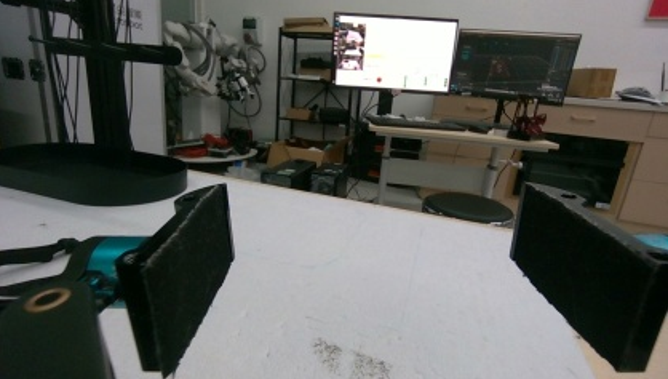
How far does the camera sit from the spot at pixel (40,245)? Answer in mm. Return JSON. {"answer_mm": 316}
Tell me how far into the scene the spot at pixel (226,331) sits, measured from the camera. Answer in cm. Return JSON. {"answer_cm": 22.9}
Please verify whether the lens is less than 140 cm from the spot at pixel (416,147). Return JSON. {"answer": false}
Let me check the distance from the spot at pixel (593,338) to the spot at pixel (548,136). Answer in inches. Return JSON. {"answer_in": 105.2}
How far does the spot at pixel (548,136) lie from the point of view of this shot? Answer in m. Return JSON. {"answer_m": 2.319}
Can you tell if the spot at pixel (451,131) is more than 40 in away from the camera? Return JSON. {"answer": true}
